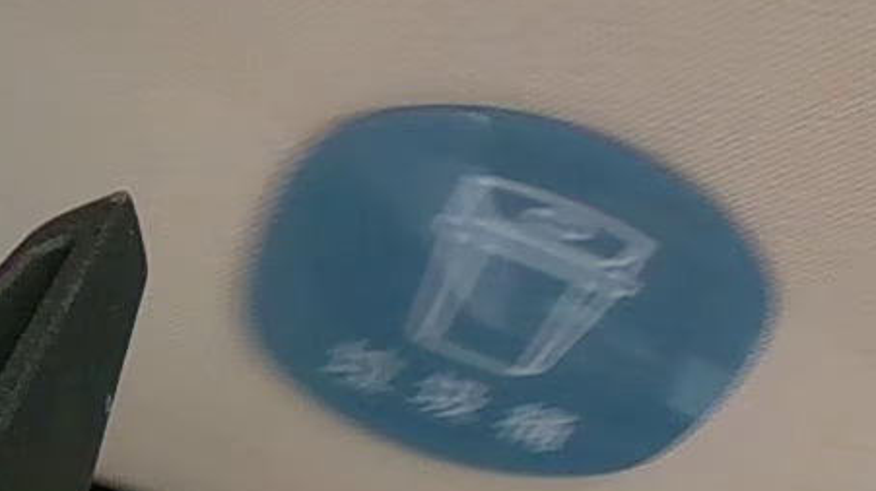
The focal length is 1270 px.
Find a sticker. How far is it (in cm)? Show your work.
Position in the image: (505, 284)
Edge pixels: (265, 225), (752, 358)
Apparent size = sqrt((752 - 265)^2 + (358 - 225)^2) = 505 px
Actual size: about 9.2 cm
Depth = focal length * actual size / apparent size = 1270 * 9.2 / 505 = 23.1 cm
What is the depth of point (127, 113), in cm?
20.0
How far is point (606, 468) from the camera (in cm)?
25.6
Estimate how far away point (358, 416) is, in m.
0.247
